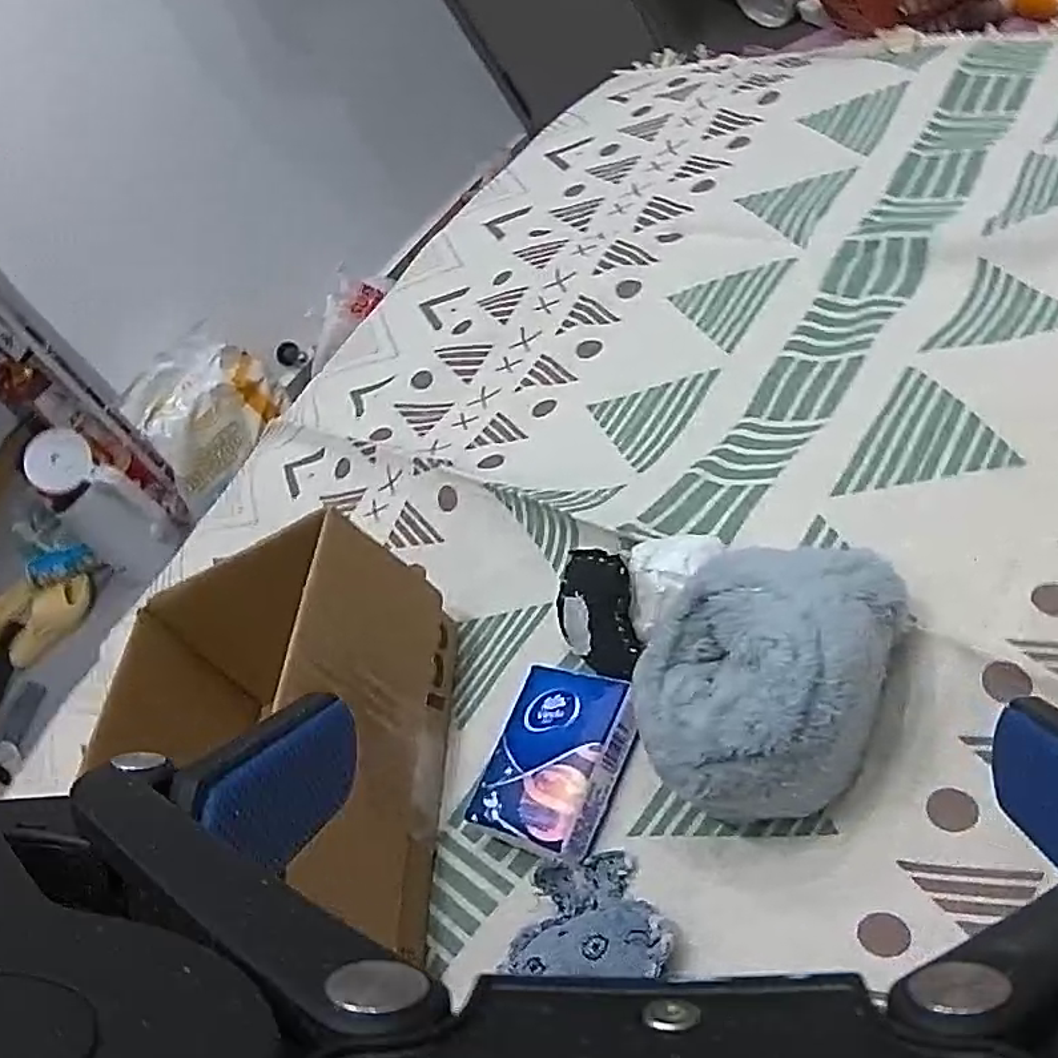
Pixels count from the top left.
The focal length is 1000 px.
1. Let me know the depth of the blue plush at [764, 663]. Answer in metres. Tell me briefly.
Seen from the camera, the blue plush at [764, 663] lies at a depth of 0.291 metres.
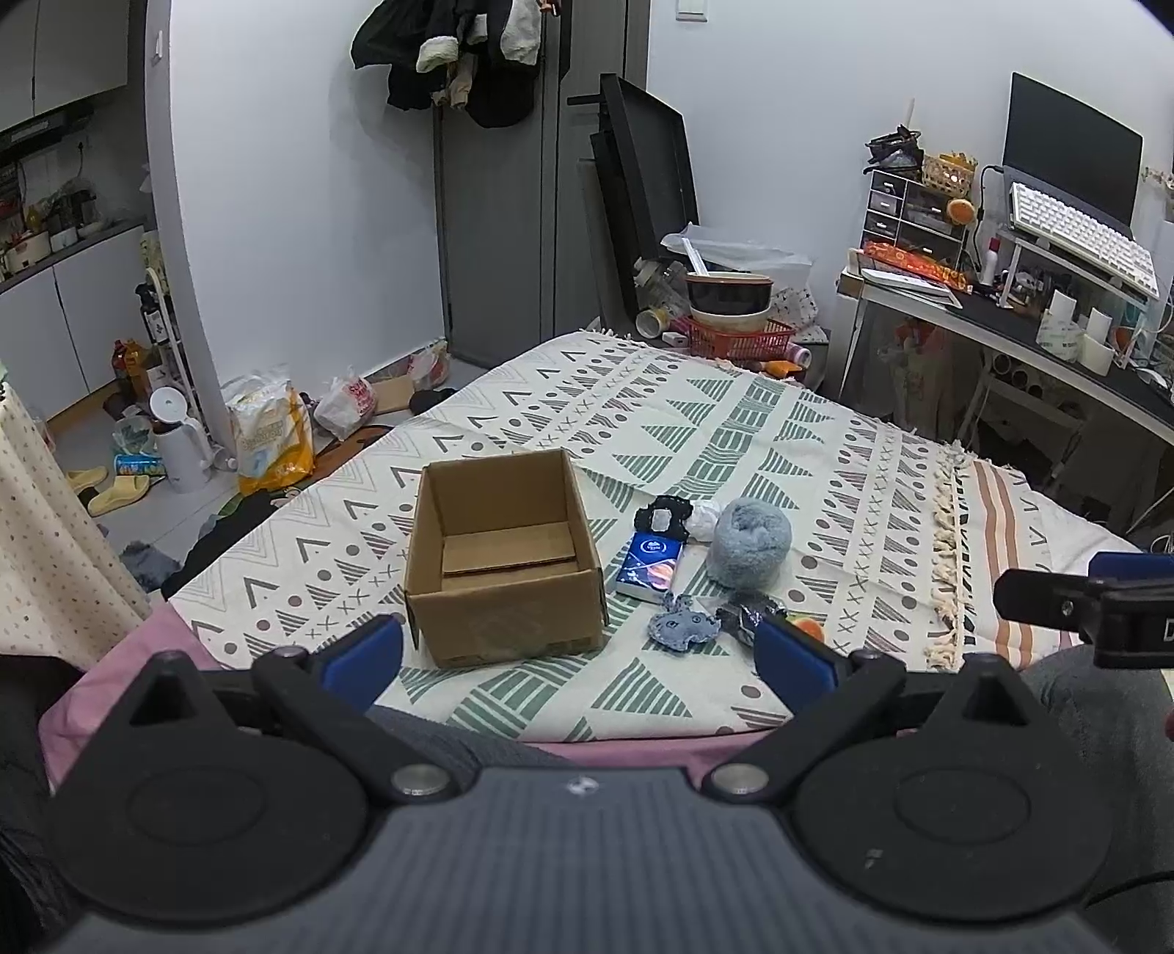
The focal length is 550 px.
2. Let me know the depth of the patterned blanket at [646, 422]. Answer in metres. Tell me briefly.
Seen from the camera, the patterned blanket at [646, 422] lies at a depth of 0.778 metres.
